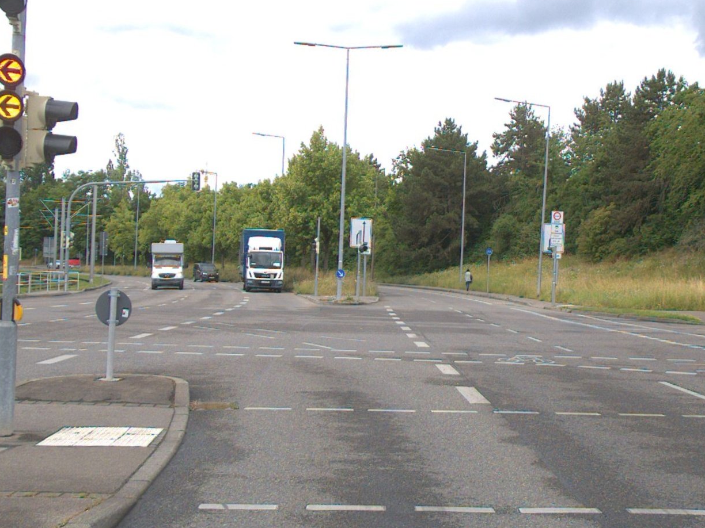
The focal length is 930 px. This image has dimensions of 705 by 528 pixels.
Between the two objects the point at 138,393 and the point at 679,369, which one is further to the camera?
the point at 679,369

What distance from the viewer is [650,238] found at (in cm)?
6707

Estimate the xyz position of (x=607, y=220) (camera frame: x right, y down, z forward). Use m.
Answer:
(19.52, -3.21, 70.32)

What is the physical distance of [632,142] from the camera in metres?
69.1

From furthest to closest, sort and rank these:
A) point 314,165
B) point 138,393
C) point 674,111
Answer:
point 674,111, point 314,165, point 138,393

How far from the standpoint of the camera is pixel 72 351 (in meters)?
16.4

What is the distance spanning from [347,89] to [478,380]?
31315mm

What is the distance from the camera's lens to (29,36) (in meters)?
8.03

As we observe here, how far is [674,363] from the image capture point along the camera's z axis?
16.0 meters

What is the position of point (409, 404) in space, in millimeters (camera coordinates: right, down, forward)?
(639, 1511, 10467)

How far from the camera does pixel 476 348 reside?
61.6ft

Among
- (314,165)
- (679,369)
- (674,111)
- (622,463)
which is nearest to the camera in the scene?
(622,463)

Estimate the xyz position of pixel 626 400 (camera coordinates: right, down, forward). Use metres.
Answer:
(3.30, 1.57, 11.09)

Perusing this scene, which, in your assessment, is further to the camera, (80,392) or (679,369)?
(679,369)

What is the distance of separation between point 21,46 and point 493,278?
69845 millimetres

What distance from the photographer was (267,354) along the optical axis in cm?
1654

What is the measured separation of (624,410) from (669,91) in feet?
211

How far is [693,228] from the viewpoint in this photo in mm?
63595

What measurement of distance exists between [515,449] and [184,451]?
2.79m

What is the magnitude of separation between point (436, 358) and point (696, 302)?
25.6m

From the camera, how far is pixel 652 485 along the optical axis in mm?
6680

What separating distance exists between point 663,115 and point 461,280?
77.4 feet
